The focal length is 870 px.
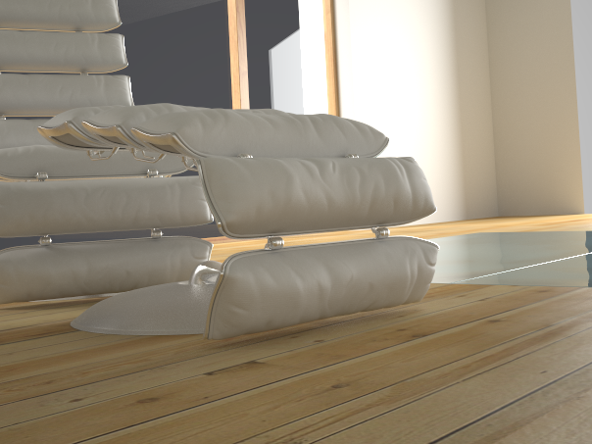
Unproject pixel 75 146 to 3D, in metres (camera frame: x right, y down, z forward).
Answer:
(-0.45, -0.15, 1.76)

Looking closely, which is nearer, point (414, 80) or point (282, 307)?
point (282, 307)

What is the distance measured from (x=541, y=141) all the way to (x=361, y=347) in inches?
247

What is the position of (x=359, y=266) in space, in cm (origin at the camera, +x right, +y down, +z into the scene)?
(11, 8, 154)

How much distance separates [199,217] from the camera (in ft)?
7.27

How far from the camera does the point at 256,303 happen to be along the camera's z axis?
53.8 inches

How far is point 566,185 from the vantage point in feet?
23.4

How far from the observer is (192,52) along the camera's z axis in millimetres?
4845

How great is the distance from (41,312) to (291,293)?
2.64 ft

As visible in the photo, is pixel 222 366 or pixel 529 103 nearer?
pixel 222 366

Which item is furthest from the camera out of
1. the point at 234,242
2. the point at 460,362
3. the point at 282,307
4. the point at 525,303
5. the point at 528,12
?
the point at 528,12

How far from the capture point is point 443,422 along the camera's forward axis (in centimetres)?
88

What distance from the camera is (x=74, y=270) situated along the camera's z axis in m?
2.08

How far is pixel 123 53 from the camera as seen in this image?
2.89 m

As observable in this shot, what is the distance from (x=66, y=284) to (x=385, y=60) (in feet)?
14.6

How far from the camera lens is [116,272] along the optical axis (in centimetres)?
213

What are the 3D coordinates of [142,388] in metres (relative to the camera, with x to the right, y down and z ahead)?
(-0.19, 0.21, 1.10)

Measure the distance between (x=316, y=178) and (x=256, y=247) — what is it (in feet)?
9.41

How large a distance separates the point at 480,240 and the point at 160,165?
6.96 ft

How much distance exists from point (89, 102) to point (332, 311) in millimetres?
1532

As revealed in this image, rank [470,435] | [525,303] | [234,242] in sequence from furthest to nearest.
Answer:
[234,242] > [525,303] > [470,435]

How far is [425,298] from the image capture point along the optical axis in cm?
191
